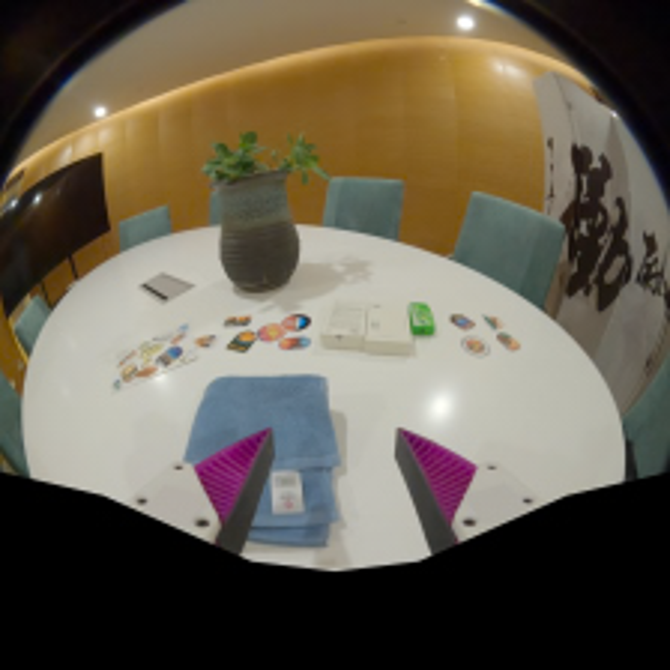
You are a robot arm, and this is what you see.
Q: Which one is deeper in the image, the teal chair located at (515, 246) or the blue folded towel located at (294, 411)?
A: teal chair
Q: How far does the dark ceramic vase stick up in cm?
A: 27.2
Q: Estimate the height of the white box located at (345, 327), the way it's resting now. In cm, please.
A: 3.0
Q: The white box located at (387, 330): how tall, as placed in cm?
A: 2.9
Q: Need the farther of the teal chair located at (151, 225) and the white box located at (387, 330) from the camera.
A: teal chair
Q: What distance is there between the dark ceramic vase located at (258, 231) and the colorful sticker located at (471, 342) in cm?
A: 49.0
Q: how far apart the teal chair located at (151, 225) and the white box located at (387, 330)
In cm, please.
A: 206.0
